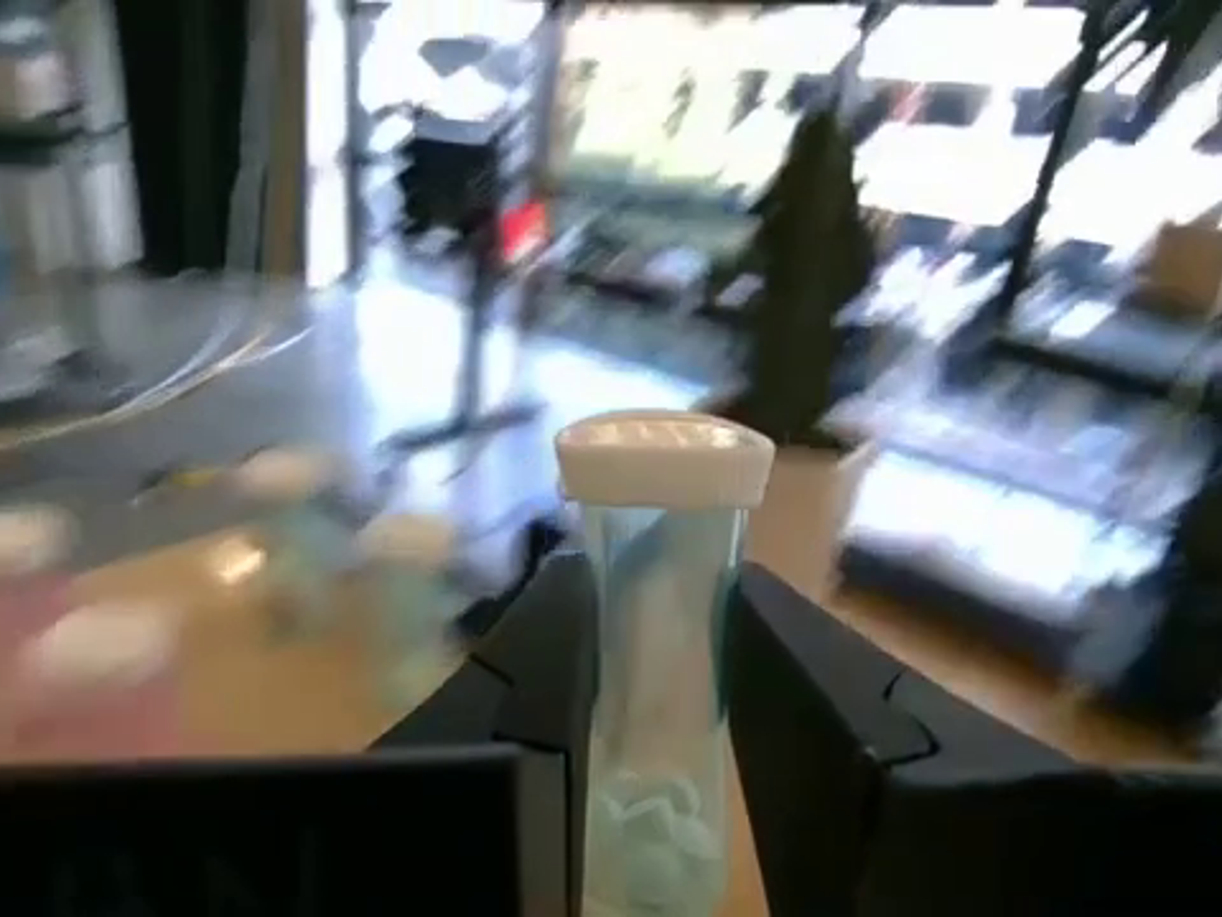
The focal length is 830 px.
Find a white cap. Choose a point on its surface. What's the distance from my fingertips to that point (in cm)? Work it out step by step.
Where the fingertips would meet: at (669, 610), depth ≈ 11.0 cm
White cap: at (673, 459), depth ≈ 9.1 cm
Forward = object depth - fingertip depth = 9.1 - 11.0 = -1.9 cm
Right of the fingertips ≈ -0.1 cm
Down from the fingertips ≈ -2.0 cm
Total distance = √(forward² + right² + down²) = √((-1.9)² + (-0.1)² + (-2.0)²) = 2.8 cm
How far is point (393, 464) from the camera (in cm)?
286.4
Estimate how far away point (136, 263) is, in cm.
397.1
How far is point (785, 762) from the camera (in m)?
0.082
